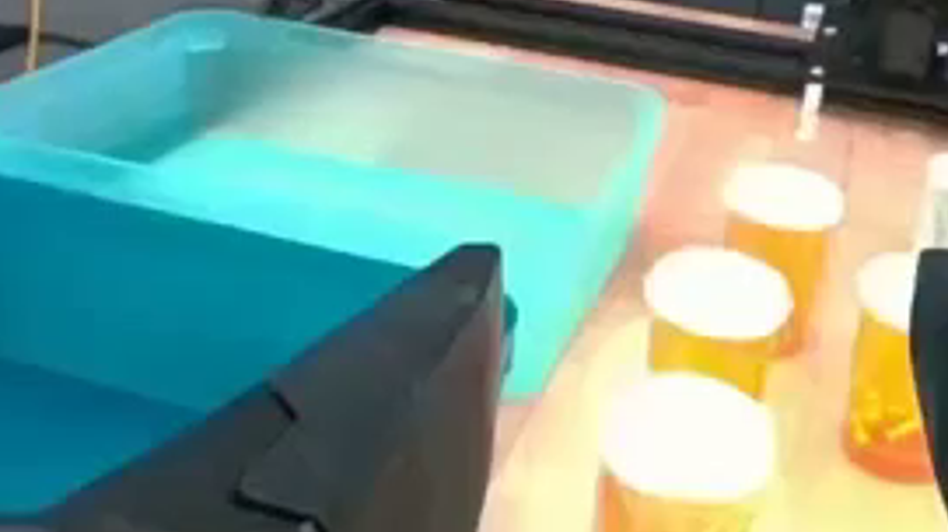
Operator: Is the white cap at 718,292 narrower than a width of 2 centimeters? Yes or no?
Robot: no
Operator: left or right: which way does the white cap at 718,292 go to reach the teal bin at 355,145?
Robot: left
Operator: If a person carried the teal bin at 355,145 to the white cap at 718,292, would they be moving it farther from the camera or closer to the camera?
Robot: closer
